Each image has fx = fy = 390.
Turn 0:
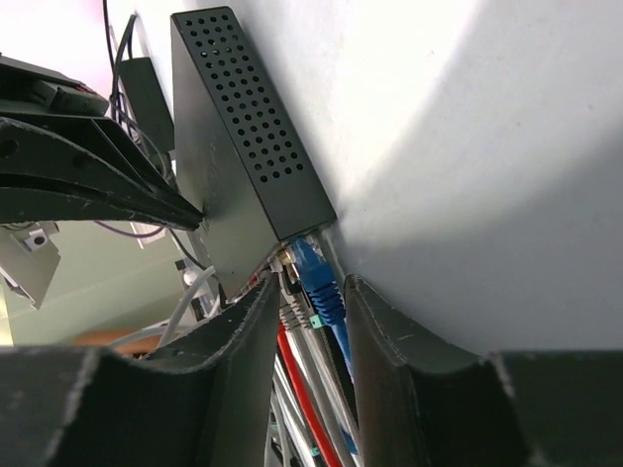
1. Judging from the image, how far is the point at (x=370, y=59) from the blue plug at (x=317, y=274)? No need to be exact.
about 3 in
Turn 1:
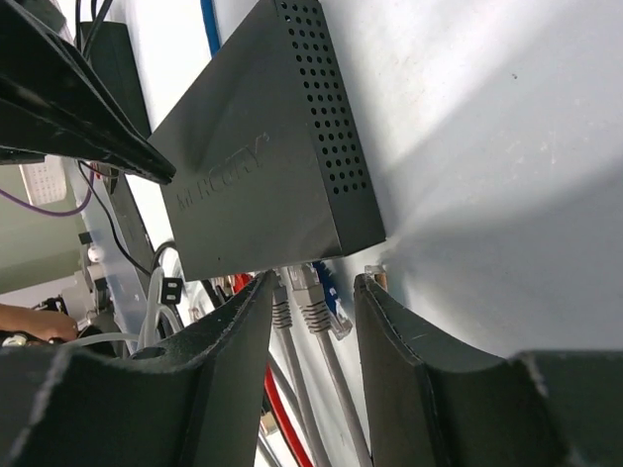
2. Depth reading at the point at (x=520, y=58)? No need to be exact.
about 4 in
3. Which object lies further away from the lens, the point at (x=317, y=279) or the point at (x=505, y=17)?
the point at (x=317, y=279)
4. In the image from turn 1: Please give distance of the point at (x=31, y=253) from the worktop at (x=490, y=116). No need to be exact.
about 88 in
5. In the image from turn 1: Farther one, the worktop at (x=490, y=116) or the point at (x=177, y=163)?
the point at (x=177, y=163)
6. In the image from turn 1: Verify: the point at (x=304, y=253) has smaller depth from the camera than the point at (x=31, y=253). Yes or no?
yes
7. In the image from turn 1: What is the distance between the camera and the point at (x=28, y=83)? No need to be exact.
about 5 in
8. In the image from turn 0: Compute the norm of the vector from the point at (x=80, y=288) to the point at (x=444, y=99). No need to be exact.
about 82 in
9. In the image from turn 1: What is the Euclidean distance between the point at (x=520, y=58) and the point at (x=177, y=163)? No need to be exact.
about 8 in
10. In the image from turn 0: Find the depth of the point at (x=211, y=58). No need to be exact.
about 6 in
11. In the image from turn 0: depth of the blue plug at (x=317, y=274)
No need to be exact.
about 6 in
